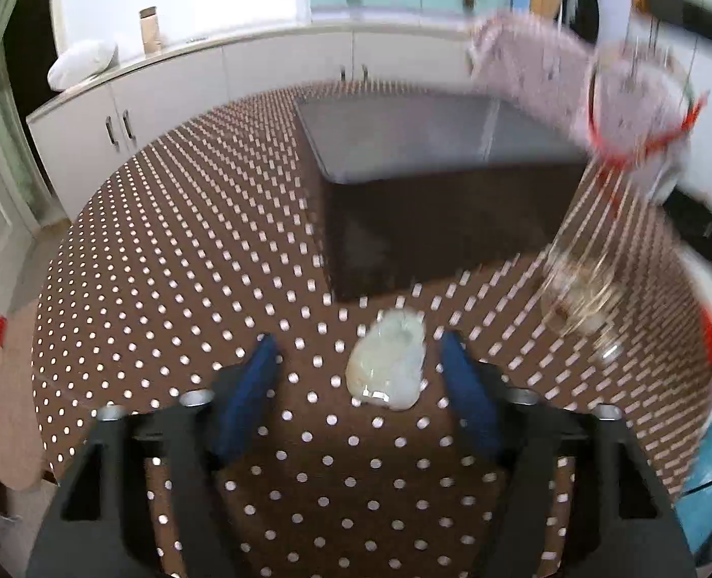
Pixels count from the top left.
[INFO] distance camera to the point at column 423, row 379: 0.123 m.
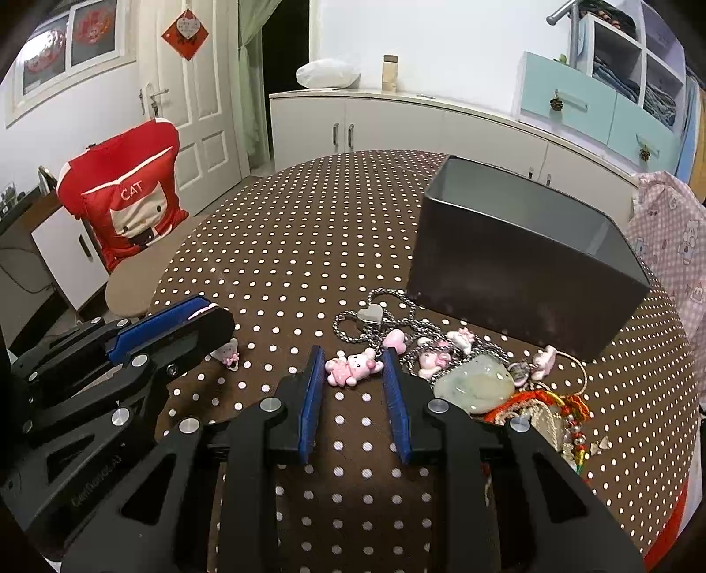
[INFO] distance camera to the point at column 204, row 103: 1.361 m.
